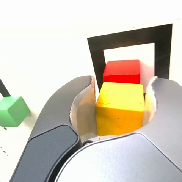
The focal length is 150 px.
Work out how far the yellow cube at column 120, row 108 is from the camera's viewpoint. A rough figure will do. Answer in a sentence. That's 115 millimetres.
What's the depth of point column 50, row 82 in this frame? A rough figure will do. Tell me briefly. 238 millimetres from the camera.
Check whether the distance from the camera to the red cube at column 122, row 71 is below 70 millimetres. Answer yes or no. No.
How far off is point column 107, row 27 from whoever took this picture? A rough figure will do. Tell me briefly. 173 millimetres or so.
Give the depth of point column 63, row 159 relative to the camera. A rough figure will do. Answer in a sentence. The depth is 62 millimetres.
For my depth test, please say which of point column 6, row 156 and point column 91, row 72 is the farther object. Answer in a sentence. It's point column 6, row 156.
